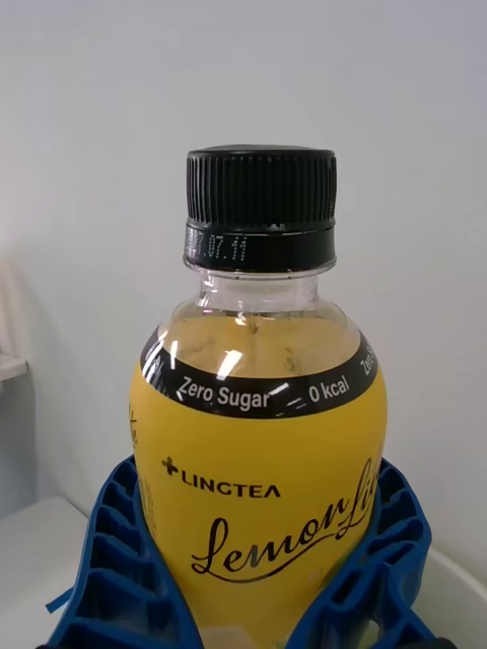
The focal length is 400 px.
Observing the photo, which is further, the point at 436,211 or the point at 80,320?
the point at 80,320

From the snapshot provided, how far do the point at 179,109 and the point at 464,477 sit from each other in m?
0.29

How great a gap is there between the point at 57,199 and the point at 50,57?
0.431ft

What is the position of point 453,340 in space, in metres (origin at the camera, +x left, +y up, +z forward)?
(-0.102, -0.007, 0.191)

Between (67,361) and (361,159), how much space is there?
0.46m

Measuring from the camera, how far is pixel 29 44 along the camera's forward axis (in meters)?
0.39

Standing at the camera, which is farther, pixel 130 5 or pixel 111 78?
pixel 111 78

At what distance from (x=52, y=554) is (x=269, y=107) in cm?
67.8

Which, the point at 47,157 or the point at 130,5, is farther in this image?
the point at 47,157

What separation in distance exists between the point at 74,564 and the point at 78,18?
66.3 centimetres

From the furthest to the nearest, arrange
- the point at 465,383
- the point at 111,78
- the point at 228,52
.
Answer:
the point at 111,78
the point at 228,52
the point at 465,383

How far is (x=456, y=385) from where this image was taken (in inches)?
7.69

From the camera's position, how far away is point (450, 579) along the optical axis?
0.21m

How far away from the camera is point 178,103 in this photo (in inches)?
10.99

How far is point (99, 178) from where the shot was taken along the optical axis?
14.30 inches

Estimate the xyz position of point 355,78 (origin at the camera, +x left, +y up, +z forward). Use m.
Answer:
(-0.056, 0.123, 0.196)

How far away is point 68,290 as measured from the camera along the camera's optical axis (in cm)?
46.9

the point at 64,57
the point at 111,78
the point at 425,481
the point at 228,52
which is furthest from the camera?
the point at 64,57

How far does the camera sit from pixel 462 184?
0.567ft

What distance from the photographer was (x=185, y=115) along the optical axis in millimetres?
277

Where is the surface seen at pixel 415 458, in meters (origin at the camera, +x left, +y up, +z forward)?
(-0.096, -0.074, 0.220)

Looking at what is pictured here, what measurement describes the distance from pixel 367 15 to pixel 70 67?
0.28 m

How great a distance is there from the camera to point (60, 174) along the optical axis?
413mm
